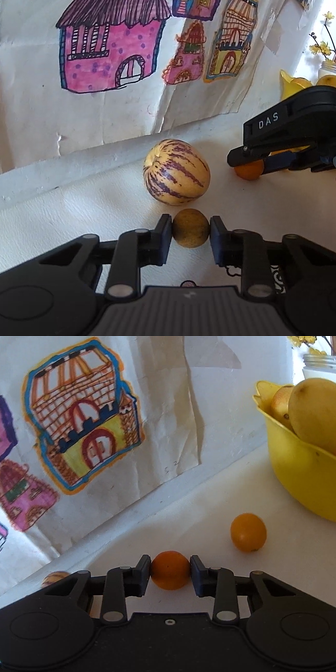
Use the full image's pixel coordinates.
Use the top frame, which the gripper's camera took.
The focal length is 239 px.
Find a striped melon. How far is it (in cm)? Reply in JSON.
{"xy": [176, 176], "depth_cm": 16.5}
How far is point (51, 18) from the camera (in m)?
0.09
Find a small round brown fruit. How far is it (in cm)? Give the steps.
Location: (190, 232)
Edges: (190, 208), (190, 248)
Apparent size = 248 − 208 = 40 px
Physical size ≈ 2.6 cm
Distance from the camera = focal length × physical size ÷ apparent size = 239 × 2.6 ÷ 40 = 15.5 cm
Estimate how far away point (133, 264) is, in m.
0.07
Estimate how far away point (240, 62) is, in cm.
25.9
